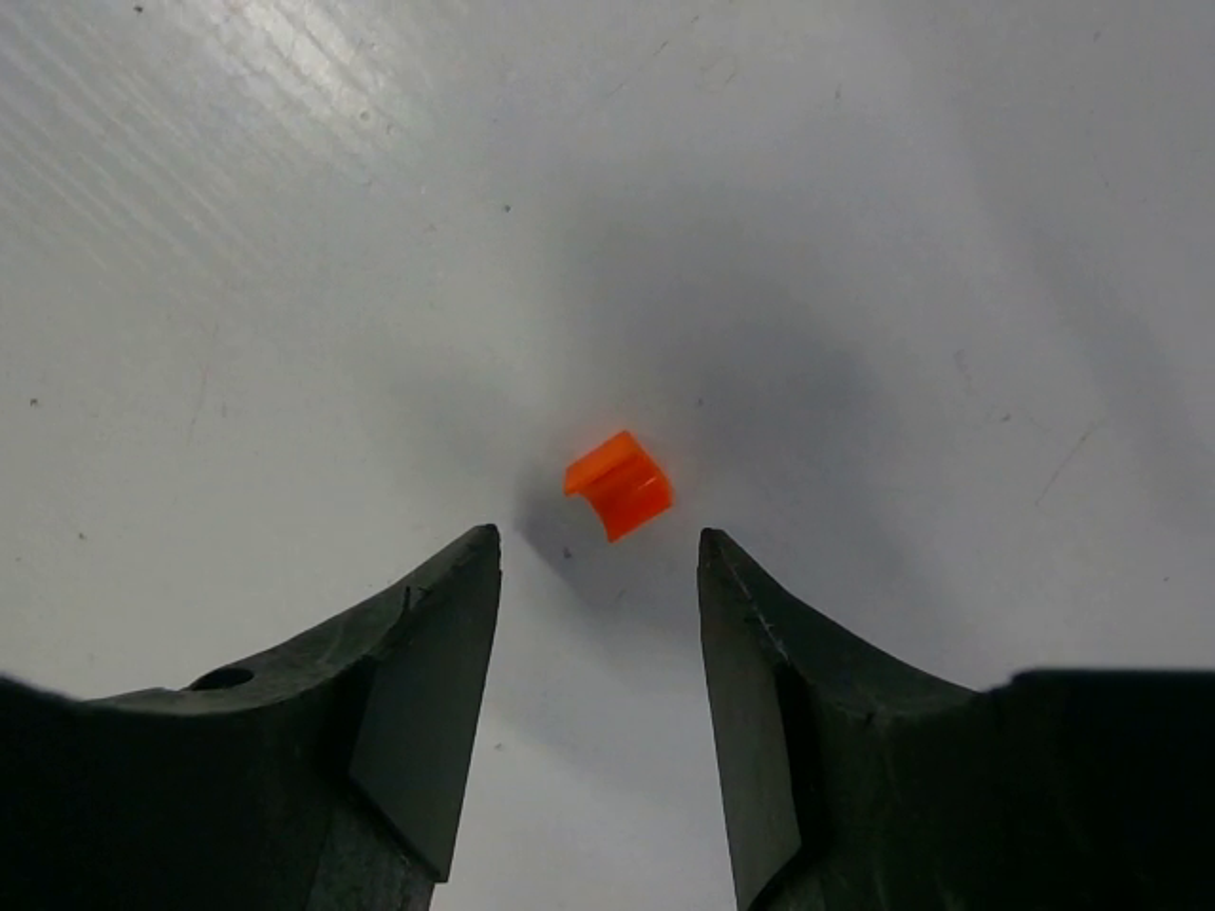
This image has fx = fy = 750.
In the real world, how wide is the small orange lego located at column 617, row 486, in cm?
1.6
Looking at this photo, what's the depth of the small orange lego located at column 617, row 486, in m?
0.152
